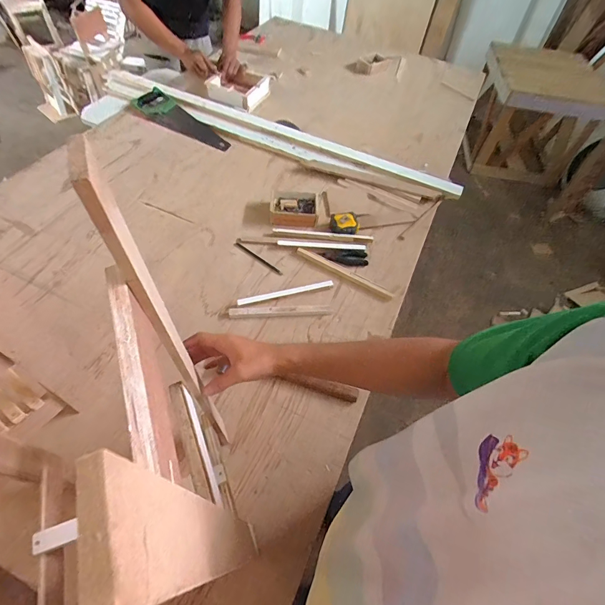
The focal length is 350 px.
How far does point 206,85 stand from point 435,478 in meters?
1.554

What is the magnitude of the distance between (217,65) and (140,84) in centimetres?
35.2

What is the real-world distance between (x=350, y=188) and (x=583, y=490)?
106.4cm

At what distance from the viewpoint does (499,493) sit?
0.221 meters

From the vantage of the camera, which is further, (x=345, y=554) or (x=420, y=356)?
(x=420, y=356)

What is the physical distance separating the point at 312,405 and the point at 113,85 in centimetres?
147.1

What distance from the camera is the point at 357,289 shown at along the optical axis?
3.033ft

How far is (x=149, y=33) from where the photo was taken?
56.30 inches

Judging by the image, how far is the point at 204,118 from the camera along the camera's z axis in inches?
51.94

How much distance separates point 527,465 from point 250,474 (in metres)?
0.555

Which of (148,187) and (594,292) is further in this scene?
(594,292)

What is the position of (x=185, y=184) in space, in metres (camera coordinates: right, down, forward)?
(-0.369, -0.373, 1.115)

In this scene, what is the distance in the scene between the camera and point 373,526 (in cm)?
34.6

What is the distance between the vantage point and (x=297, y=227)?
1015 mm

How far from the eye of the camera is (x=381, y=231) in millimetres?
1061

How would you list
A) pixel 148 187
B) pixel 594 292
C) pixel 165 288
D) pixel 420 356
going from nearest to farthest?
pixel 420 356 < pixel 165 288 < pixel 148 187 < pixel 594 292

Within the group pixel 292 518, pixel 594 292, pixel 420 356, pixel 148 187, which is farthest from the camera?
pixel 594 292

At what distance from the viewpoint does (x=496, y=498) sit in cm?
22.1

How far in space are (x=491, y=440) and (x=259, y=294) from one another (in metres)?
0.701

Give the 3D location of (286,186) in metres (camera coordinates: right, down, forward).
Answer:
(-0.053, -0.388, 1.181)

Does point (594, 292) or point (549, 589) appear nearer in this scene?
point (549, 589)

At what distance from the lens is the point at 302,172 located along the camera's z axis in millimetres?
1184

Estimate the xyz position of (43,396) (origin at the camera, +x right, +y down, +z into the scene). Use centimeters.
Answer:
(-46.8, 16.9, 63.8)
